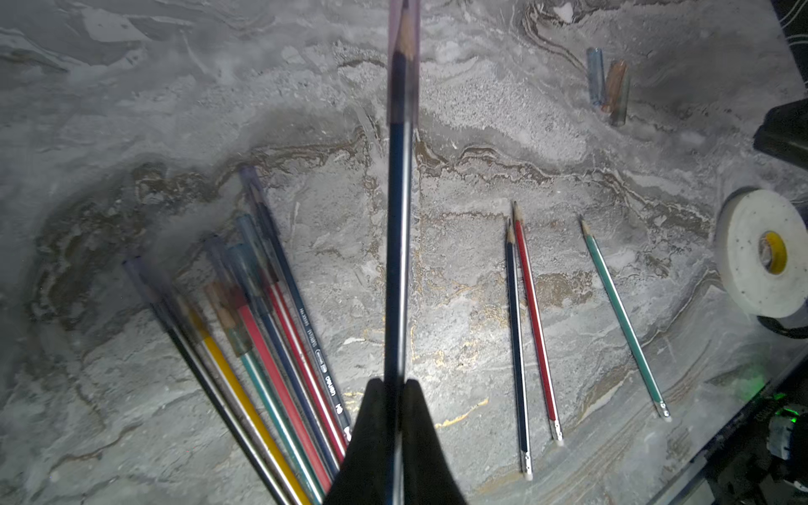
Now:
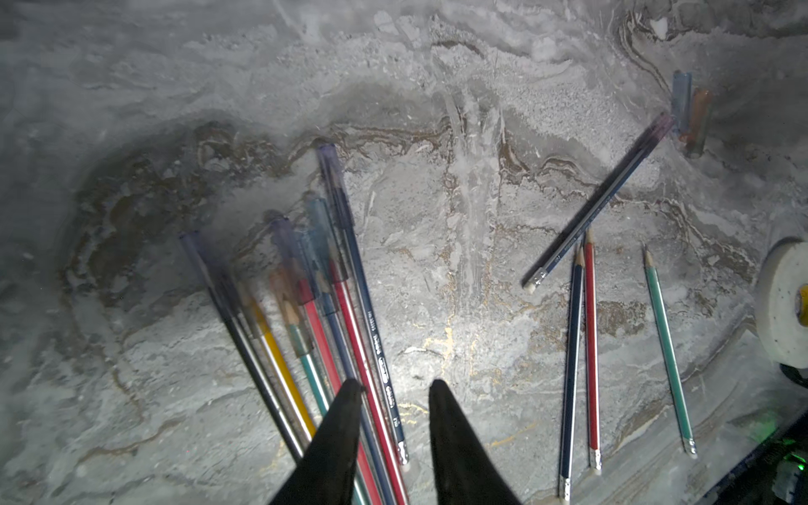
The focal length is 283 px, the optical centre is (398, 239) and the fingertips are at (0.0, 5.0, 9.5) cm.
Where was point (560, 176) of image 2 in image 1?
[480, 163]
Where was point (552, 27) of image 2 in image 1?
[454, 31]
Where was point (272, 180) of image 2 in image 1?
[202, 204]
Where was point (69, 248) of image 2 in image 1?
[32, 285]
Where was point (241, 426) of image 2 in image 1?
[194, 425]
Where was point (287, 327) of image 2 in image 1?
[225, 331]
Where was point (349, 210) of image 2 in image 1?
[273, 221]
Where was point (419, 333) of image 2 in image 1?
[356, 324]
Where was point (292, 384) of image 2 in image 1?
[237, 384]
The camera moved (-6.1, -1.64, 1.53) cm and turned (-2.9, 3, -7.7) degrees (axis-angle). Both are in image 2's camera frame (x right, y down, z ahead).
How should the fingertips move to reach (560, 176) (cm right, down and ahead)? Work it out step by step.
Same point in image 1: (480, 163)
Lens distortion: small
Corrected for the turn = (480, 163) rotated by (2.9, -3, 7.7) degrees = (476, 159)
Shift in x = 476 - 560 = -84 px
Pixels from centre = 476 - 398 = 78 px
Depth = (focal length × move right - pixels from centre × move ahead) / shift = (283 × (-6.1) - 78 × 1.53) / (-84) = (-1726.3 - 119.34) / (-84) = -1845.64 / (-84) = 22.0 cm
Right of the camera ≈ 12.7 cm
Down from the camera ≈ -4.6 cm
Offset = (right, down, depth) - fingertips = (12.7, -4.6, 22.0) - (0.0, 5.0, 9.5) = (12.7, -9.6, 12.5) cm
Between the fingers? no
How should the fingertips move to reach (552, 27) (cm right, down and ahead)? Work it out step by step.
Same point in image 1: (454, 31)
Lens distortion: small
Corrected for the turn = (454, 31) rotated by (2.9, -3, 7.7) degrees = (470, 20)
Shift in x = 470 - 552 = -82 px
Pixels from centre = 470 - 398 = 72 px
Depth = (focal length × move right - pixels from centre × move ahead) / shift = (283 × (-6.1) - 72 × 1.53) / (-82) = (-1726.3 - 110.16) / (-82) = -1836.46 / (-82) = 22.4 cm
Right of the camera ≈ 12.3 cm
Down from the camera ≈ -15.8 cm
Offset = (right, down, depth) - fingertips = (12.3, -15.8, 22.4) - (0.0, 5.0, 9.5) = (12.3, -20.8, 12.9) cm
Between the fingers? no
